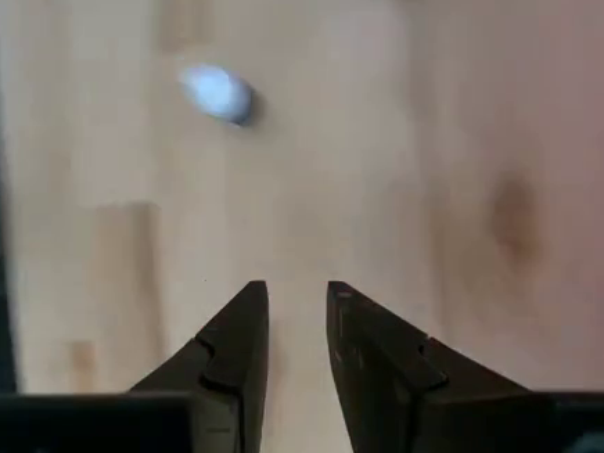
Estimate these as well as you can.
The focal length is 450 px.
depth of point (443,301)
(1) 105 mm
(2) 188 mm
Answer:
2
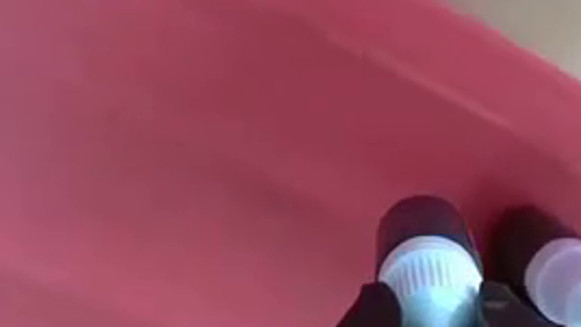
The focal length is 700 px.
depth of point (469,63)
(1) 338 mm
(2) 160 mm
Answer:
2
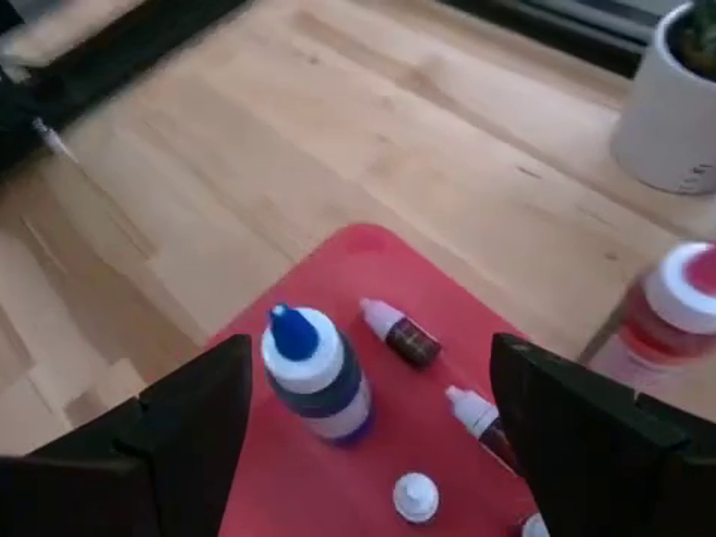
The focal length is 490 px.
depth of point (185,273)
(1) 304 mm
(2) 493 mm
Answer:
1
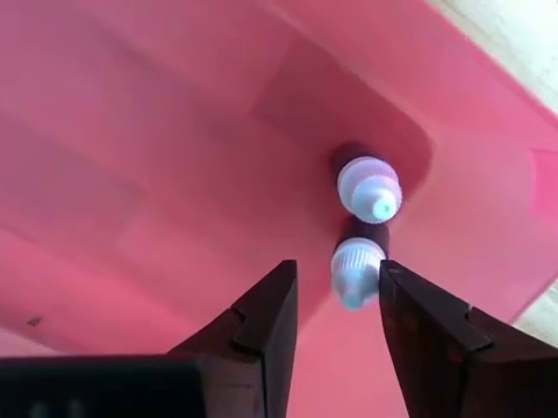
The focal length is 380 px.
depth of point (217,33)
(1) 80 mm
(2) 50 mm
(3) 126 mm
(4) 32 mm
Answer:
3
